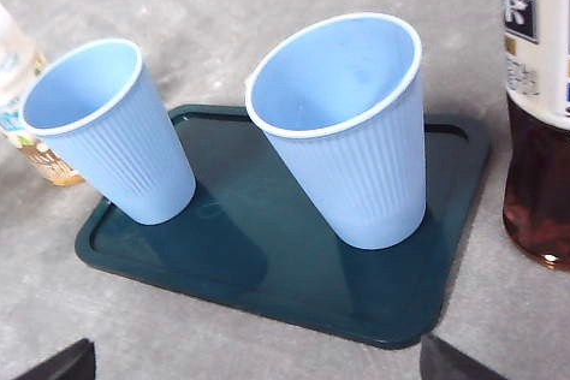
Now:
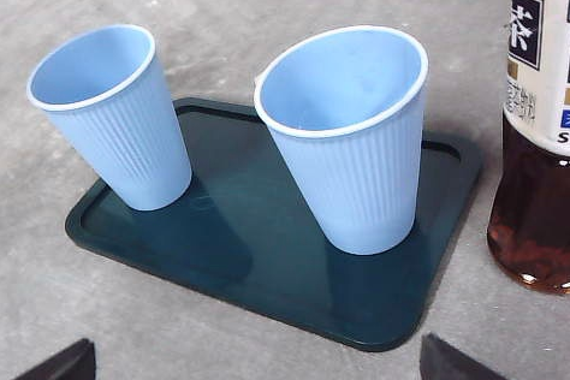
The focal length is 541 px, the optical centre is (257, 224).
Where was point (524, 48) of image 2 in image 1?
[520, 22]
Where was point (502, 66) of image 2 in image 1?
[501, 40]
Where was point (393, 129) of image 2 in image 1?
[392, 119]
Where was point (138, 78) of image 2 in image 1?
[129, 93]
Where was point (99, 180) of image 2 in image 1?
[103, 199]
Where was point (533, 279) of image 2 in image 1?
[555, 259]
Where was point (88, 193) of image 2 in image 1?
[94, 212]
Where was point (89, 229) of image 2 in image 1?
[99, 248]
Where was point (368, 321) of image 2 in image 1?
[387, 318]
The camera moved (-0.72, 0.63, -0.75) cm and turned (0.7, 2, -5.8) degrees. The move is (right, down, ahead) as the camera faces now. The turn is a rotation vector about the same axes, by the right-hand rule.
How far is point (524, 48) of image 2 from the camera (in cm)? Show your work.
In image 1: (520, 22)
Lens distortion: small
With the camera's turn undone = (520, 22) rotated by (-0.7, -2, 5.8) degrees = (514, 59)
Disparity in y = 59 - 48 = 11 px
Pixels from centre = 59 - 224 = -165 px
Depth = (focal length × move down - pixels from centre × move ahead) / disparity = (541 × 0.63 - (-165) × (-0.75)) / 11 = (340.83 - 123.75) / 11 = 217.08 / 11 = 19.7 cm
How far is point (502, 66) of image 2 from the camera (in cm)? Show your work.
In image 1: (501, 40)
Lens distortion: small
With the camera's turn undone = (501, 40) rotated by (-0.7, -2, 5.8) degrees = (494, 74)
Disparity in x = 494 - 502 = -8 px, too small to triangulate
Depth ≈ 40.5 cm
